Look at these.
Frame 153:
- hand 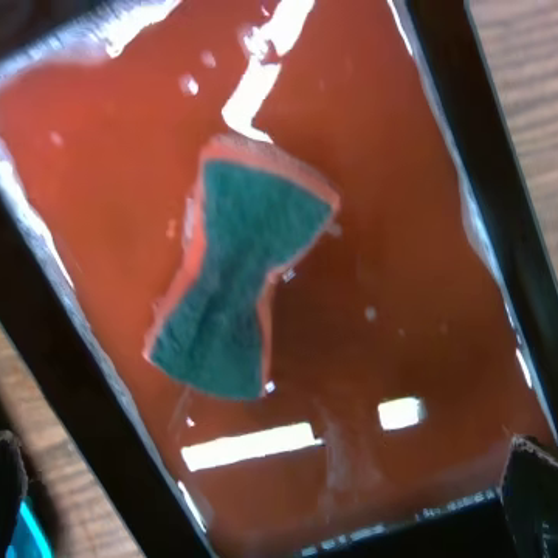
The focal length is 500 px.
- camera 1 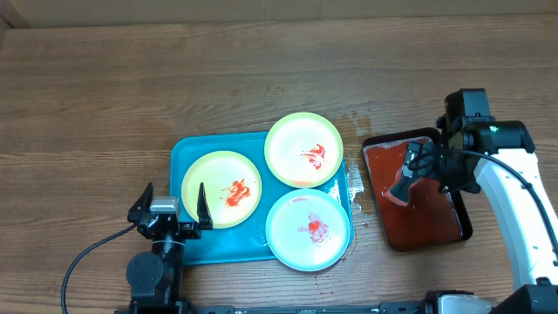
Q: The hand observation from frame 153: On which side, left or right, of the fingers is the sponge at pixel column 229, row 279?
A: left
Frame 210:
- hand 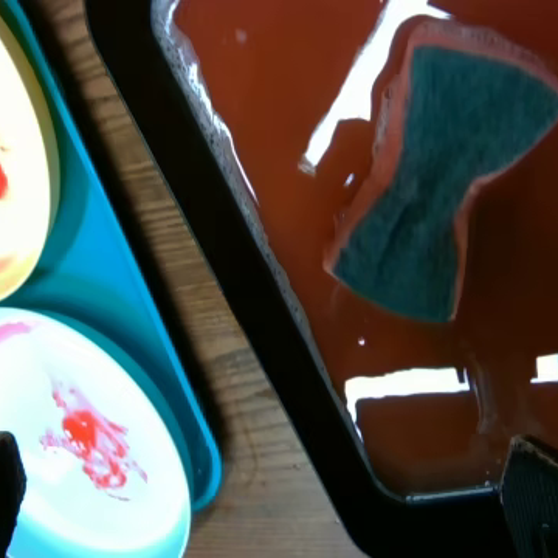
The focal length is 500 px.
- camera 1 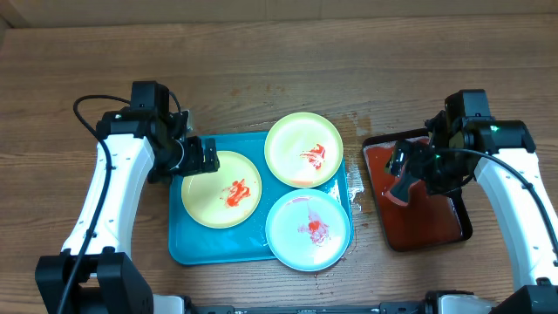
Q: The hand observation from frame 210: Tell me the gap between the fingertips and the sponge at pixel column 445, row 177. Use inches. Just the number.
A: 4.4
